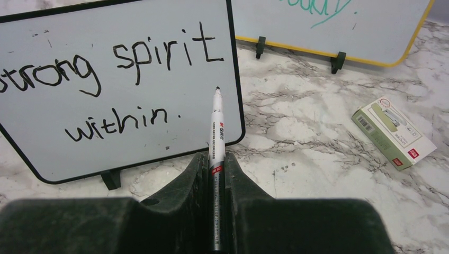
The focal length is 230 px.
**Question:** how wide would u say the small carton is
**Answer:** 6.3 cm

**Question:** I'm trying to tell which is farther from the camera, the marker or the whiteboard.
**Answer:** The whiteboard

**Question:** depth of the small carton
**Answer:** 35.3 cm

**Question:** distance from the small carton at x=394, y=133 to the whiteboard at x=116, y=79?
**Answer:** 40.4 cm

